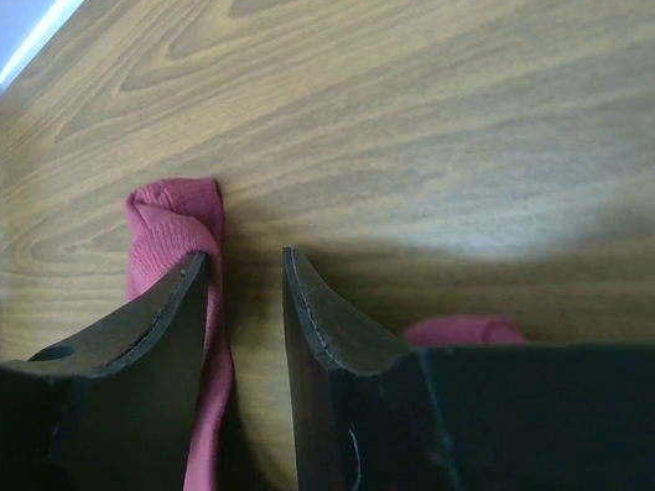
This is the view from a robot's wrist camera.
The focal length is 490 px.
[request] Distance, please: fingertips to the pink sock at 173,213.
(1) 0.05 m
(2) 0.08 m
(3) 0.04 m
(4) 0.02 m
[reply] 3
